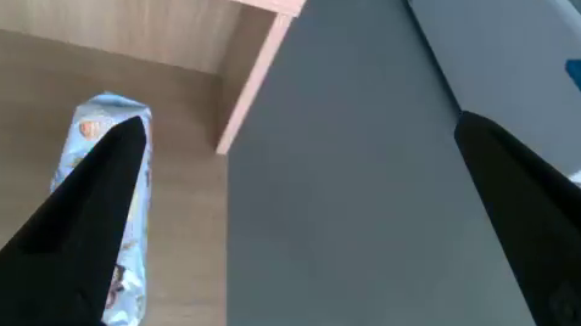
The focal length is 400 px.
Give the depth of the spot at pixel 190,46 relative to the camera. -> Maybe 0.502 meters.
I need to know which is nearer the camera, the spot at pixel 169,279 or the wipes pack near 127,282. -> Going with the wipes pack near 127,282.
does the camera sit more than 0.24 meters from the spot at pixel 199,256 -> yep
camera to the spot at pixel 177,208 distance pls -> It's 0.463 meters away.
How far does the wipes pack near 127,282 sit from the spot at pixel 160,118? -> Looks like 0.245 meters.
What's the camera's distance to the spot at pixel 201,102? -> Roughly 0.526 meters from the viewpoint.
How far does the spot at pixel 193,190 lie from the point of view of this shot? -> Somewhere near 0.481 meters.
